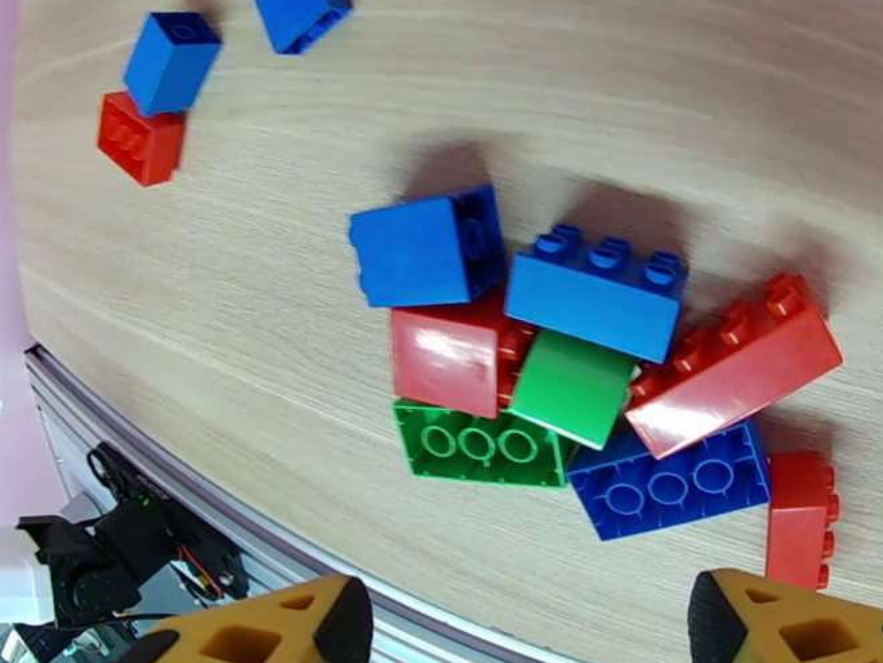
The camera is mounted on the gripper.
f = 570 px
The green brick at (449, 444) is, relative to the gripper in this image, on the left.
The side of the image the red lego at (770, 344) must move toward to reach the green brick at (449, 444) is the left.
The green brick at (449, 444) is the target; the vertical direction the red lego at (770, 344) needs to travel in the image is down.
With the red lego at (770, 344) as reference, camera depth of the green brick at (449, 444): farther.
